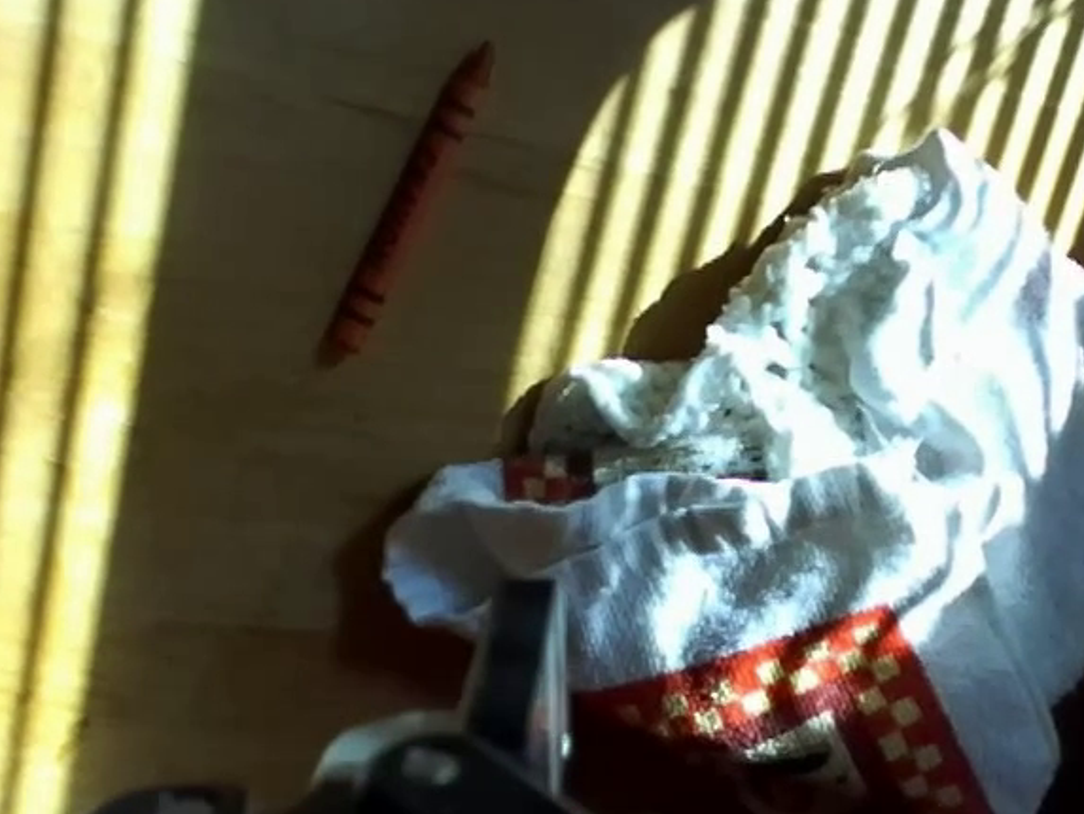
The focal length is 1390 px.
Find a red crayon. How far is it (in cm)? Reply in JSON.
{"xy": [458, 99], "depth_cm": 34.4}
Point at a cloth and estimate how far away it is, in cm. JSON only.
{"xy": [854, 512], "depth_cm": 35.9}
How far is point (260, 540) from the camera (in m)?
0.367
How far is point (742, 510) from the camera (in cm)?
36.3
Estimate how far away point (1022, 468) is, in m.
0.386
